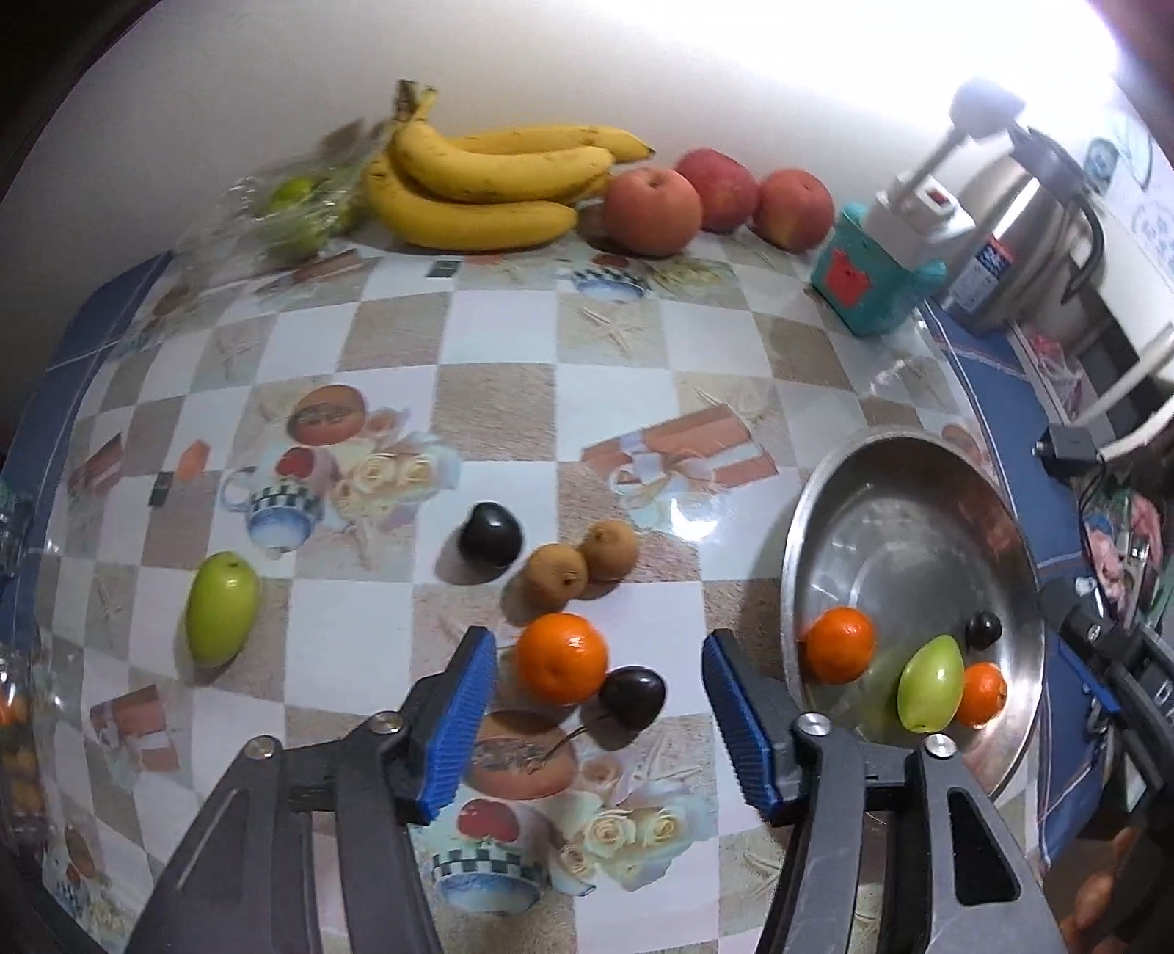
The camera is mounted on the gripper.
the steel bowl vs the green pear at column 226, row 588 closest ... the green pear
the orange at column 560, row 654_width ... 3 cm
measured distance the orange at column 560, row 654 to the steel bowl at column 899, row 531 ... 22 cm
